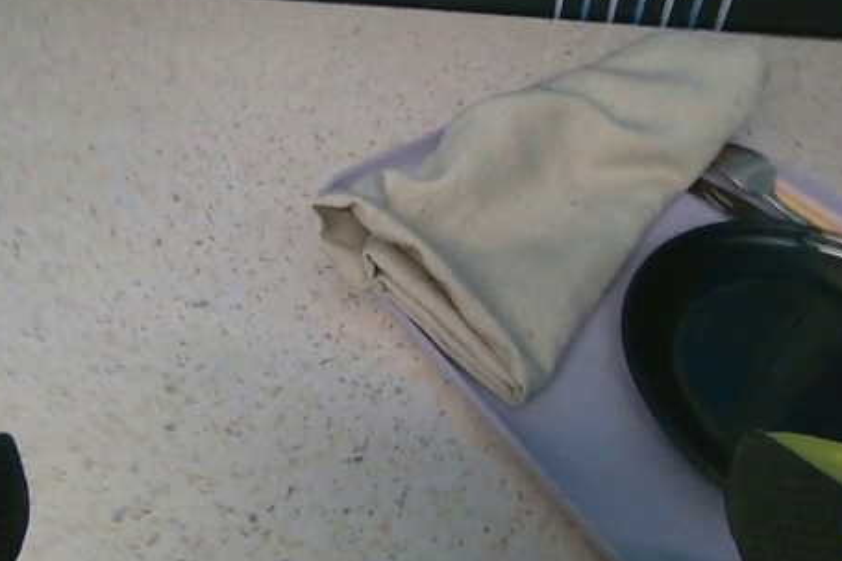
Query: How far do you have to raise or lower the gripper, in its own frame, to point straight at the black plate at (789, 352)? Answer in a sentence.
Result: The gripper should go 107 mm down.
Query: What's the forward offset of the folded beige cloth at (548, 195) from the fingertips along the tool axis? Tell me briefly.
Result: Estimated 236 mm.
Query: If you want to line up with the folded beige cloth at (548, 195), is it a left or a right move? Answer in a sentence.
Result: It's right for the folded beige cloth at (548, 195).
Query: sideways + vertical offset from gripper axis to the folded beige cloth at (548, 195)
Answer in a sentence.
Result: Shift 83 mm right and 74 mm down.
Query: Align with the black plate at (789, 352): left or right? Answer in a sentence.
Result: It's right for the black plate at (789, 352).
